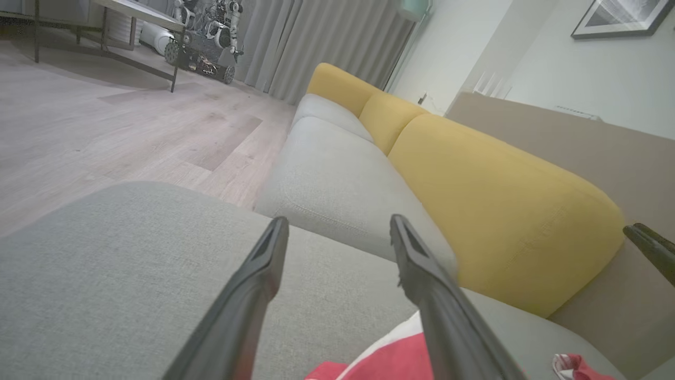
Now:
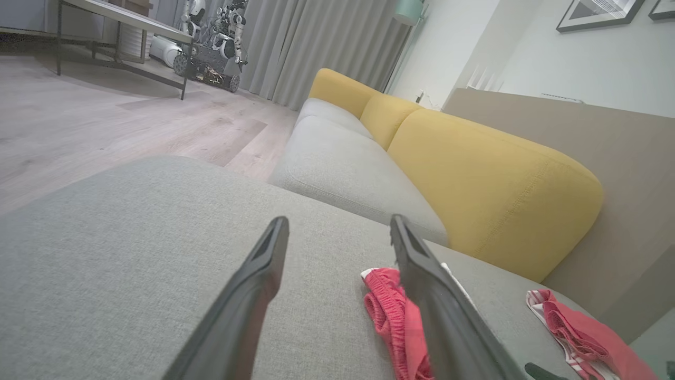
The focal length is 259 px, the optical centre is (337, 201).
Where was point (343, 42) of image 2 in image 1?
[344, 35]
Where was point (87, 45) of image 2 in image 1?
[72, 29]
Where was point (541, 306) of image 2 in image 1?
[570, 373]
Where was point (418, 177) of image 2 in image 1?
[423, 190]
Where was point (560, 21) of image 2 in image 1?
[576, 27]
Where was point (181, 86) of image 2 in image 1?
[171, 77]
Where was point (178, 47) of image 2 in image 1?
[170, 34]
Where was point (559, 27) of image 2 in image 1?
[574, 34]
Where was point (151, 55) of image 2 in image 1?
[141, 41]
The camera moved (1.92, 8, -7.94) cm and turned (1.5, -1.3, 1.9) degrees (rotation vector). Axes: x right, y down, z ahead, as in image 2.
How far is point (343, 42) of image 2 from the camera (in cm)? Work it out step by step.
Match in image 1: (344, 35)
Lens distortion: small
Without the rotation = (344, 35) rotated by (-1.5, 1.3, -1.9) degrees = (344, 44)
Shift in y = 44 - 42 = 2 px, too small to triangulate
Estimated depth ≈ 331.9 cm
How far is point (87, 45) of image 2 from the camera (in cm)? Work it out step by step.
Match in image 1: (72, 29)
Lens distortion: too large to triangulate
Estimated depth ≈ 201.1 cm
